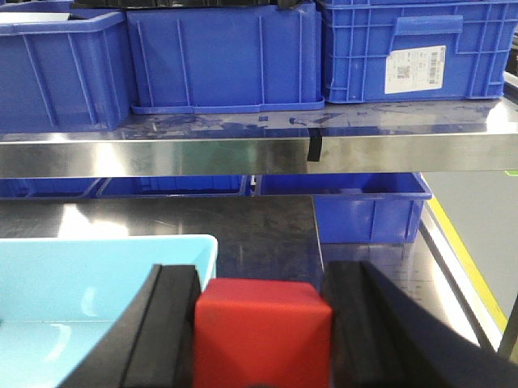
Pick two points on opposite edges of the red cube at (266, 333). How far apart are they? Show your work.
True span ≈ 3.2 cm
Edges: (194, 333), (329, 333)
Span in pixels = 329 − 194 = 135 px
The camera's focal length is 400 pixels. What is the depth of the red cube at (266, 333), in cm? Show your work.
Distance from the camera = focal length × true span / span in pixels = 400 × 3.2 / 135 = 9.5 cm
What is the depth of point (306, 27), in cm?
67.3
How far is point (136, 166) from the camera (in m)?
0.589
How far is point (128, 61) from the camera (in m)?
0.691
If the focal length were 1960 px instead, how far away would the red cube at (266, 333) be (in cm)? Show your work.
Distance from the camera = focal length × true span / span in pixels = 1960 × 3.2 / 135 = 46.5 cm
